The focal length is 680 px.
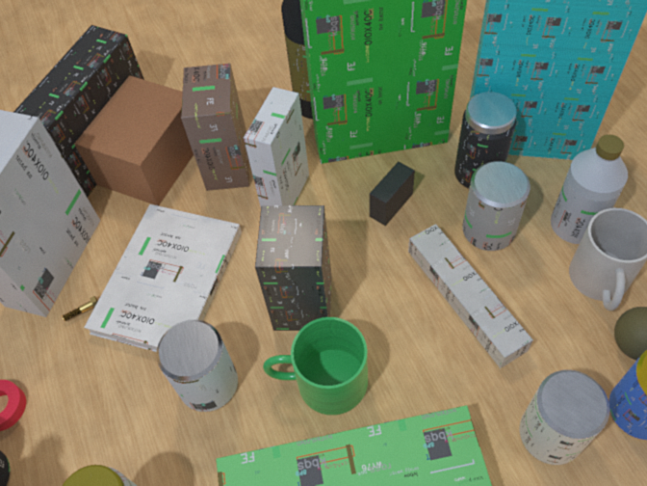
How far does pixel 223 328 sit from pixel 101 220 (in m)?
0.263

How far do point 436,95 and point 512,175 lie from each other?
16.9 centimetres

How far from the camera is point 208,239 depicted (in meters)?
0.941

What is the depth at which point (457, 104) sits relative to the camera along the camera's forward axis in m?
1.075

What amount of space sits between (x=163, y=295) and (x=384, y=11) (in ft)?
1.497

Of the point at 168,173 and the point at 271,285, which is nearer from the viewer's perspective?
the point at 271,285

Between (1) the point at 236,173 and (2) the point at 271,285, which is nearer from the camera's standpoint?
(2) the point at 271,285

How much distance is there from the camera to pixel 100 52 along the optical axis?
3.170 ft

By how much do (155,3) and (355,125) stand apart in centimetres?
53.0

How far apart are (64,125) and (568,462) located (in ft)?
2.508

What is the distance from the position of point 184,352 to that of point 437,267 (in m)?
0.338

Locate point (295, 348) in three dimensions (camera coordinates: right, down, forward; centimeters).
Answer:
(-3.2, 12.1, 77.8)

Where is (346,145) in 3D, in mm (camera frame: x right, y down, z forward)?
(34, -144, 999)

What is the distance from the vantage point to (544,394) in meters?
0.702

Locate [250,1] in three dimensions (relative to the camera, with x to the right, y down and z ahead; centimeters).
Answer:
(-13.2, -44.0, 124.1)

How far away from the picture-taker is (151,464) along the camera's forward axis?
0.800m

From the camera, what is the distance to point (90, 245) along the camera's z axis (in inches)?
38.31

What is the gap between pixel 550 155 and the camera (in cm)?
100.1

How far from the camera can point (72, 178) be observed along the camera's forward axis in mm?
906

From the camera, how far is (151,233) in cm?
95.2
